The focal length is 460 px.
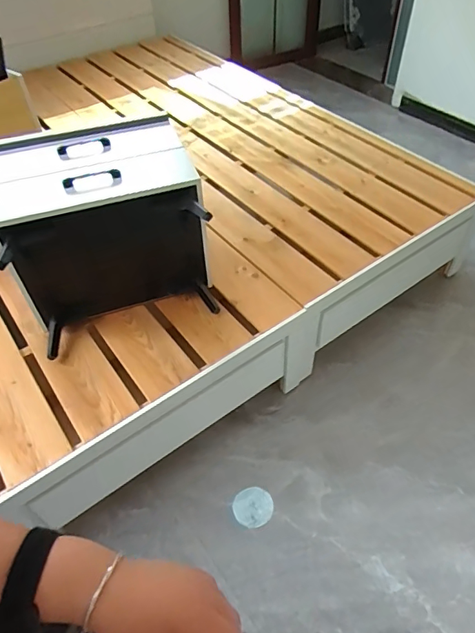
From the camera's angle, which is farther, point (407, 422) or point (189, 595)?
point (407, 422)

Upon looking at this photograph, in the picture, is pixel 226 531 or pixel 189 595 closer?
pixel 189 595

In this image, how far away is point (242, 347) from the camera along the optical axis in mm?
1154

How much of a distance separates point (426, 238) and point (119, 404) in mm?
1029

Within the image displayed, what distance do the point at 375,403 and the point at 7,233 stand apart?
1126mm

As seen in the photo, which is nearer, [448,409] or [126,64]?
[448,409]

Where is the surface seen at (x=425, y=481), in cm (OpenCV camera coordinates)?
(52.9, 46.2, 126.9)

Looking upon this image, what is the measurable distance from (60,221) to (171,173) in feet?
0.867

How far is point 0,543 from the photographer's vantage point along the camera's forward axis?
1.093 feet

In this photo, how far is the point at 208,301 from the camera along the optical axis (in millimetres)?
1227

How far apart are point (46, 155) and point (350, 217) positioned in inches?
36.59

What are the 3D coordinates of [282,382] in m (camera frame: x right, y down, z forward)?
(0.143, 0.206, 1.425)

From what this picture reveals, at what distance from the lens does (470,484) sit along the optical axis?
49.52 inches

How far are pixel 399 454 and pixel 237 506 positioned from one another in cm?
49.3

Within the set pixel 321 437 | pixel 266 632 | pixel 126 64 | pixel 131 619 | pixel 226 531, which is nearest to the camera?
pixel 131 619

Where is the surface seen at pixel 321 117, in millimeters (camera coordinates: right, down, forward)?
(352, -829, 1883)

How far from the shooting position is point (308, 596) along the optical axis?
1.103 metres

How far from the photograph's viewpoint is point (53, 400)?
1.099m

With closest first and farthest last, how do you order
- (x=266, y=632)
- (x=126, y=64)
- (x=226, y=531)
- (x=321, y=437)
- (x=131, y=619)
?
(x=131, y=619), (x=266, y=632), (x=226, y=531), (x=321, y=437), (x=126, y=64)

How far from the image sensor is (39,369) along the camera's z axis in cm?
113.4

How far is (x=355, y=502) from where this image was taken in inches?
49.27

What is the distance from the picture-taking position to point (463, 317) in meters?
1.664

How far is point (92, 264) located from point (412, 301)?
119.1cm
